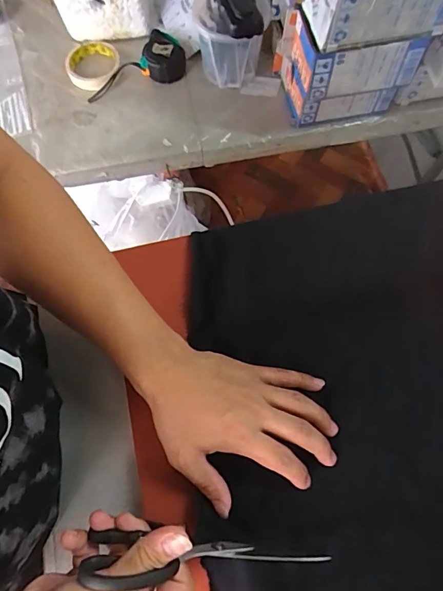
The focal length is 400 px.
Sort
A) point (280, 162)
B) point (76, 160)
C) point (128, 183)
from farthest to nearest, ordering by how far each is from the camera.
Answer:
point (280, 162) → point (128, 183) → point (76, 160)

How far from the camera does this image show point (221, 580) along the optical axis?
31.8 cm

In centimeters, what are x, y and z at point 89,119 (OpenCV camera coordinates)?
(-22.1, -29.5, 67.3)

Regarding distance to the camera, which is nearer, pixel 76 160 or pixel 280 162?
pixel 76 160

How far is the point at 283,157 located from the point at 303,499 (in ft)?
4.77

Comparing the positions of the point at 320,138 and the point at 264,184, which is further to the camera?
the point at 264,184

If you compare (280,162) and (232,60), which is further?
(280,162)

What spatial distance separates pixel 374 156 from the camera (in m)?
1.56

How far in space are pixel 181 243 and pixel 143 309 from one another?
116 millimetres

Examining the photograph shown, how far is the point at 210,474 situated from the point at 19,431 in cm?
15.1

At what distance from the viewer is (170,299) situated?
1.367 feet

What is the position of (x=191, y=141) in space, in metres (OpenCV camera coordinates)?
(-0.048, -0.248, 0.647)

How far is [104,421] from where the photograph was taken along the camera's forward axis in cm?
37.6

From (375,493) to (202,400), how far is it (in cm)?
17.0

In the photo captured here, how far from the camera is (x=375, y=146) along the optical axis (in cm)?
151.2

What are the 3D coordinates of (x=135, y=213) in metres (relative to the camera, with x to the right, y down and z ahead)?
(-0.247, -0.235, 1.153)

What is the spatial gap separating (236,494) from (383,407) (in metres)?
0.15

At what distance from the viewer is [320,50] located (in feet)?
1.63

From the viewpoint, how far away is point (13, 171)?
11.45 inches

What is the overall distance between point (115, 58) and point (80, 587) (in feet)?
2.49

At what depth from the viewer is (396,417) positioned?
36.5 cm

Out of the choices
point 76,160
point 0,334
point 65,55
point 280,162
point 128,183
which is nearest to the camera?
point 0,334

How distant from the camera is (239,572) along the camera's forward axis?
0.32 meters
